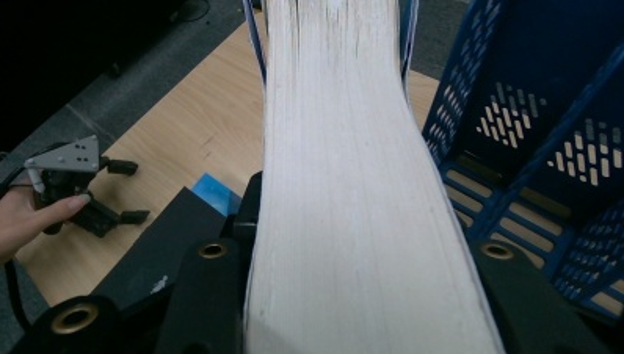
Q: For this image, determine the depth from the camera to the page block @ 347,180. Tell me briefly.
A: Somewhere near 80 millimeters.
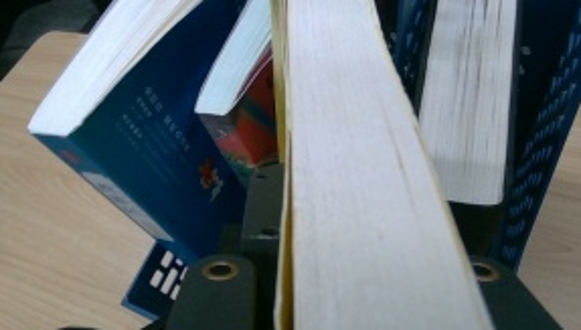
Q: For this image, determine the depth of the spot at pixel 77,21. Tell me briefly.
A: Somewhere near 1765 millimeters.
